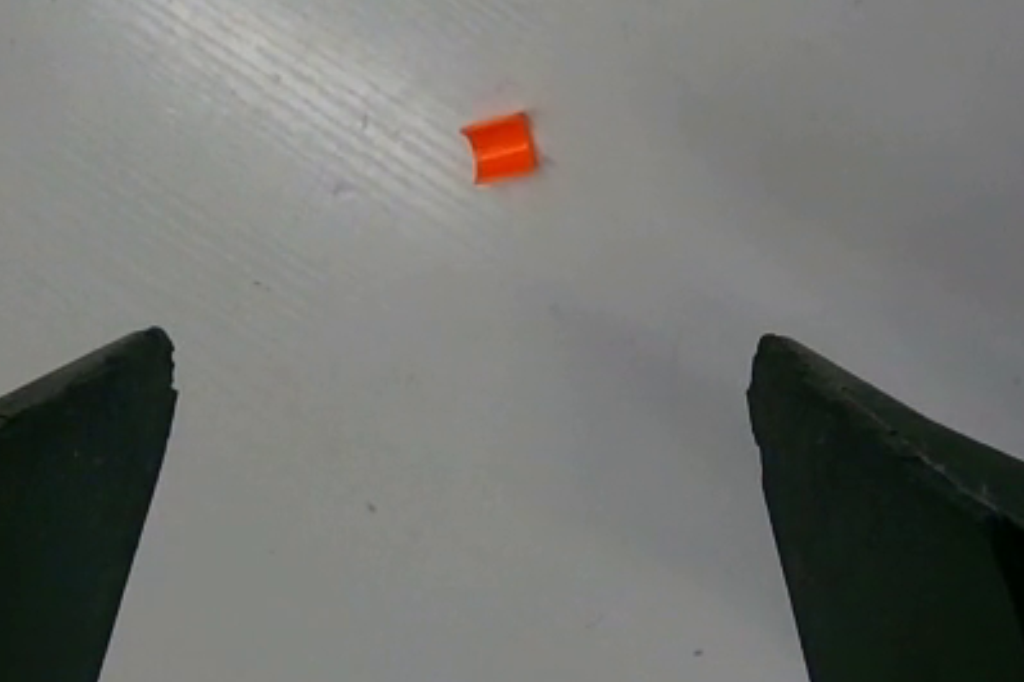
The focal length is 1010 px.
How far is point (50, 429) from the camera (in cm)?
11.0
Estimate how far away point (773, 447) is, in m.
0.137
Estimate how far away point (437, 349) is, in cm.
29.4
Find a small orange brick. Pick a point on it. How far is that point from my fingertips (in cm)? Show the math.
Where the fingertips would meet: at (456, 358), depth ≈ 14.9 cm
Small orange brick: at (499, 149), depth ≈ 26.9 cm
Forward = object depth - fingertip depth = 26.9 - 14.9 = 12.0 cm
Right of the fingertips ≈ 0.7 cm
Down from the fingertips ≈ -4.1 cm
Straight-line distance = sqrt(forward^2 + right^2 + down^2) = sqrt(12.0^2 + 0.7^2 + (-4.1)^2) = 12.7 cm
